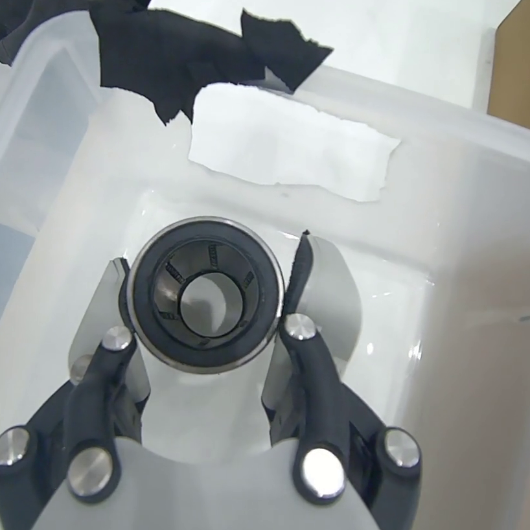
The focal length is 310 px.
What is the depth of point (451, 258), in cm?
14.9
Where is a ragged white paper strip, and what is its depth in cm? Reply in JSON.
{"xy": [253, 135], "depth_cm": 11.0}
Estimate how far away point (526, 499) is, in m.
0.085
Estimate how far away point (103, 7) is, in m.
0.084
